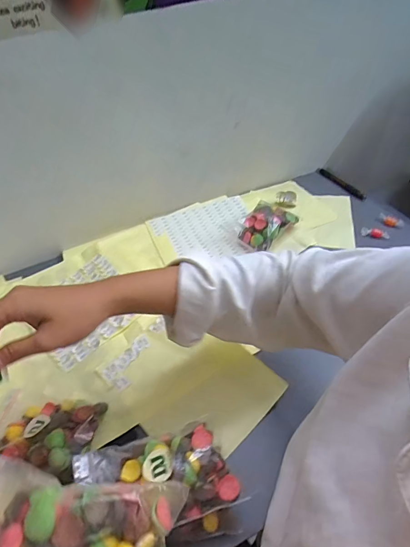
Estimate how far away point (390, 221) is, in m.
0.619
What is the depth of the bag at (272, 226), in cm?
61.1
